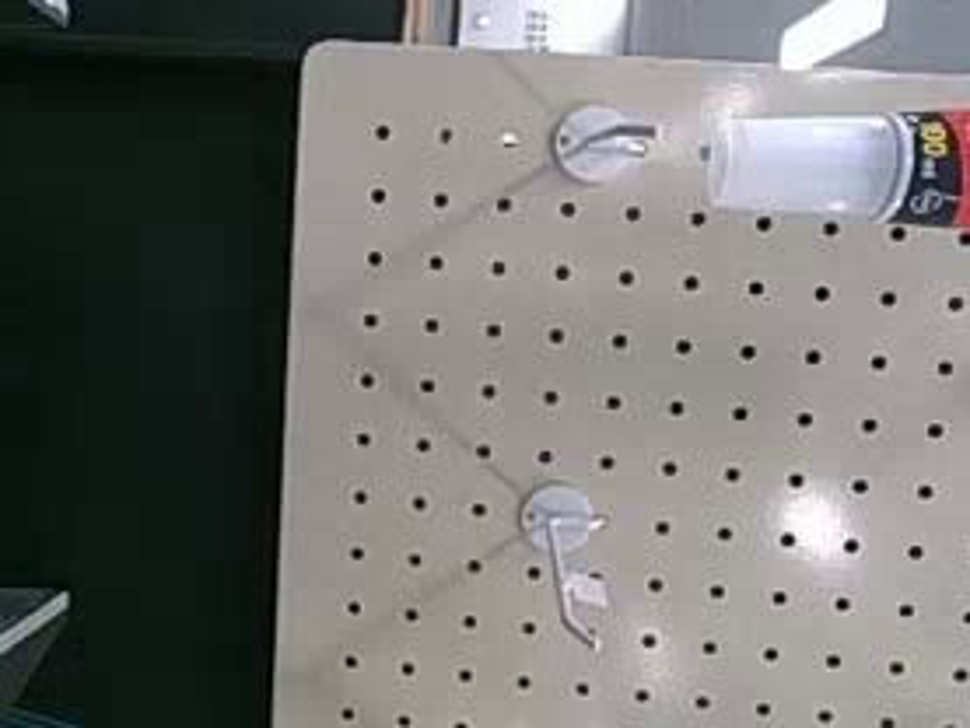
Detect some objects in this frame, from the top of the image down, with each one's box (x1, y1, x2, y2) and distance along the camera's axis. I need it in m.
- white hook: [553, 105, 662, 182], 0.328 m
- white hook: [522, 486, 606, 651], 0.355 m

